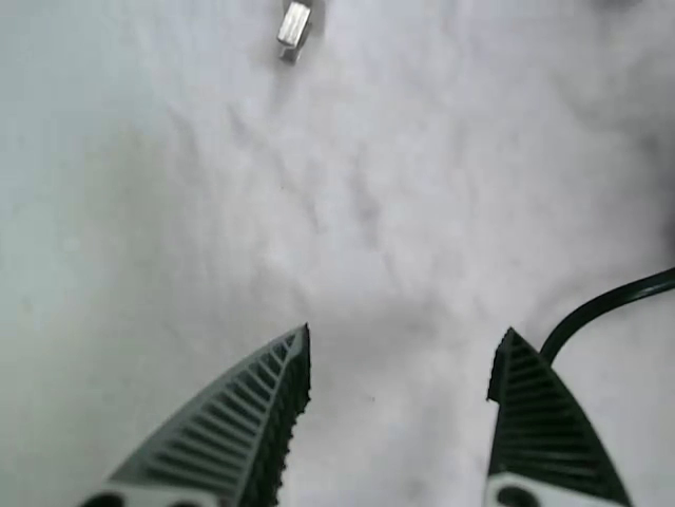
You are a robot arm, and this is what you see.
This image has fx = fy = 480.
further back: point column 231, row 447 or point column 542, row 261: Point column 542, row 261.
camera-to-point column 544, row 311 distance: 5.0 inches.
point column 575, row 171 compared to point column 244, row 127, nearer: Point column 575, row 171.
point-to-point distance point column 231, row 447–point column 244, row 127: 3.8 inches.
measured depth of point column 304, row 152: 5.6 inches.
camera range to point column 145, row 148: 6.1 inches.
